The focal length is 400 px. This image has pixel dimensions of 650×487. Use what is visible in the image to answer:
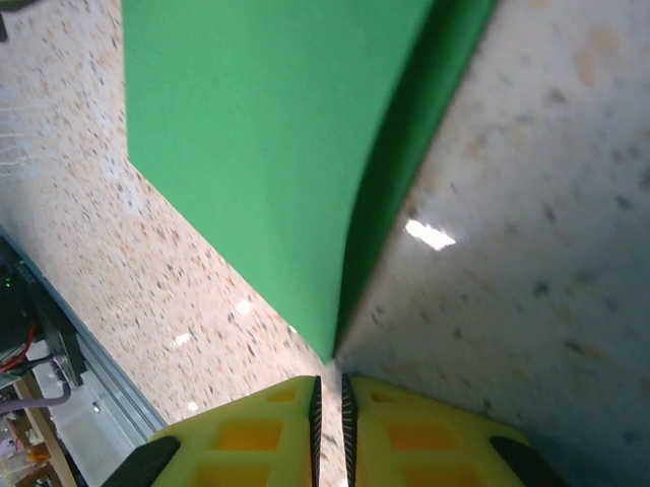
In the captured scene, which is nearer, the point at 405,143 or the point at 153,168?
the point at 405,143

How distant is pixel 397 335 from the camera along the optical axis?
0.078 m

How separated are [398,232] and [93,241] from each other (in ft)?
0.595

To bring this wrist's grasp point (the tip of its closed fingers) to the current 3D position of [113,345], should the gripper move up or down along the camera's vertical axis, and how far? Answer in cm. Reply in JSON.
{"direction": "down", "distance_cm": 2.5}

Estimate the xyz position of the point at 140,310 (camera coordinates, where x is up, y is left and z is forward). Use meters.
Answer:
(-0.029, 0.085, 0.181)

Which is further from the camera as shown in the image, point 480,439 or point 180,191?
point 180,191

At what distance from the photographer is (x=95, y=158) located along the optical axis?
15.6 centimetres

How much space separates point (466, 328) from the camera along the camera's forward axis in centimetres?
6.6

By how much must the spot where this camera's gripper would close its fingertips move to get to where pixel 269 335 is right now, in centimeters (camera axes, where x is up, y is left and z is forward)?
(1.0, 1.7, 1.7)

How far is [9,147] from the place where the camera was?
25.7 cm

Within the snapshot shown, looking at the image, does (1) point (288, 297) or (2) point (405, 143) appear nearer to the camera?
(2) point (405, 143)

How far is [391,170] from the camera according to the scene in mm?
65

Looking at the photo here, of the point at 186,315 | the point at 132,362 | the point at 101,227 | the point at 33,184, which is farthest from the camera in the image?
the point at 33,184

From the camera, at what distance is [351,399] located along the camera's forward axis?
77 mm

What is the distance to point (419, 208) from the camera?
65 mm

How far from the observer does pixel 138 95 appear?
0.379 ft

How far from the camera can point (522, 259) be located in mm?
56

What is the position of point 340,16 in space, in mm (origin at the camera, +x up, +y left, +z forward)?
(36, -2, 62)

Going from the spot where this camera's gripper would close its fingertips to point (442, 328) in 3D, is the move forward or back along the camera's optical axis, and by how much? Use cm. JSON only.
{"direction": "back", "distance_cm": 2.3}

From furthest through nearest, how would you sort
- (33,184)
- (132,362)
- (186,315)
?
(33,184) → (132,362) → (186,315)

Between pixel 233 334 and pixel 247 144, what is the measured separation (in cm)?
6.4

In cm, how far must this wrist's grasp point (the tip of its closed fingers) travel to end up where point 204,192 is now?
6.2

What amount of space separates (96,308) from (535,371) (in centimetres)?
24.7

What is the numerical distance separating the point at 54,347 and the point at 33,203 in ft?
0.508

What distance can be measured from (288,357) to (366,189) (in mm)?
57

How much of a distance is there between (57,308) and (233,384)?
0.883ft

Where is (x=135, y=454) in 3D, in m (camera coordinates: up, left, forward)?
(-0.031, 0.029, 0.059)
